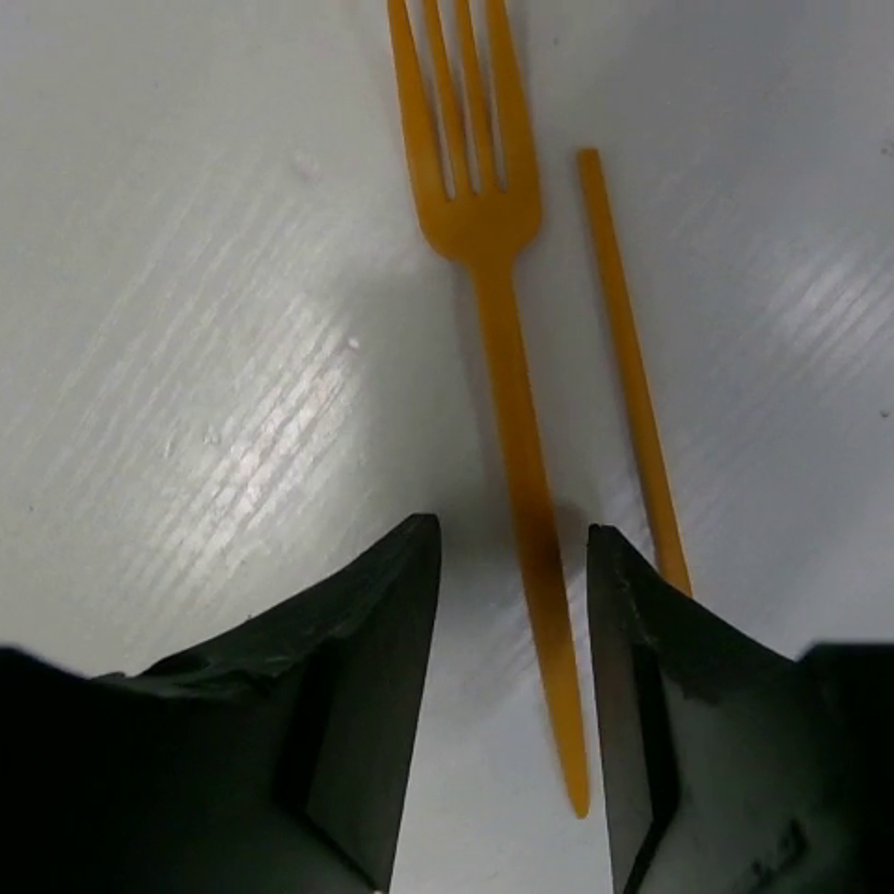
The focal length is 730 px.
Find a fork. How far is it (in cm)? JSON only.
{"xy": [477, 224], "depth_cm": 13.3}
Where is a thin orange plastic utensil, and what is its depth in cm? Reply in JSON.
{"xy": [643, 429], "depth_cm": 14.8}
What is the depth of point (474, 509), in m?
0.151
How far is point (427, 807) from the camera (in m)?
0.173
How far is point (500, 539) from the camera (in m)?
0.154
